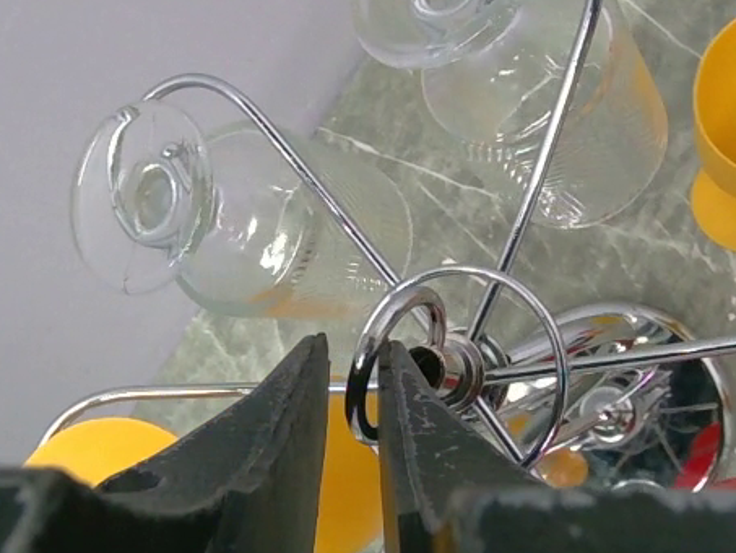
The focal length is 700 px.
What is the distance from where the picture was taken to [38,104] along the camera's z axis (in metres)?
0.40

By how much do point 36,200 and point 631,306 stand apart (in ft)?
1.26

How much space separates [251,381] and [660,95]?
374 millimetres

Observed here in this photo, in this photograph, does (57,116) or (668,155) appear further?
(668,155)

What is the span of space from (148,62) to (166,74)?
0.02 metres

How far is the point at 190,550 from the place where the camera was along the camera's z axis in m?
0.05

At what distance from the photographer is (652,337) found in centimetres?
44.1

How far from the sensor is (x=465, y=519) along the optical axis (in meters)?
0.03

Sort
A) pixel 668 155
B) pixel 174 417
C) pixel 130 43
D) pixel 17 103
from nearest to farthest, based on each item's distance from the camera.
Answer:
pixel 17 103 < pixel 130 43 < pixel 668 155 < pixel 174 417

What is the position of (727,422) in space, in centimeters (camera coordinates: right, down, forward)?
(22.1, 8.9, 42.6)

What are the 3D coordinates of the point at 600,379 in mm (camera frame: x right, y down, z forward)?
(149, 66, 447)

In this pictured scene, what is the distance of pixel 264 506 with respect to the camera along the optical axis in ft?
0.24

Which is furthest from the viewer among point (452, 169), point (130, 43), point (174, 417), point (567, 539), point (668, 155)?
point (174, 417)

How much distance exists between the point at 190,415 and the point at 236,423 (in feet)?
1.68

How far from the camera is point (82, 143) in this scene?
0.44m

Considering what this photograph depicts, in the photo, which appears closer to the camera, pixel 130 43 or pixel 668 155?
pixel 130 43

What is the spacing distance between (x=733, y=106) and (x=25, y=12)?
37.1 centimetres

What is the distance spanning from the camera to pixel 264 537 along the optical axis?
0.241ft

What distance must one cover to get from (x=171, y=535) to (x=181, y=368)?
57.5 cm

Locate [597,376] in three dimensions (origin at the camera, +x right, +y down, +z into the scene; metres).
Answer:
(0.147, 0.064, 0.448)

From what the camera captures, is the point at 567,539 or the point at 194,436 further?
the point at 194,436

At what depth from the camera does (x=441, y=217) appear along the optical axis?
1.737 feet

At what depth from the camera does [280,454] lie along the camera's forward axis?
0.280 feet
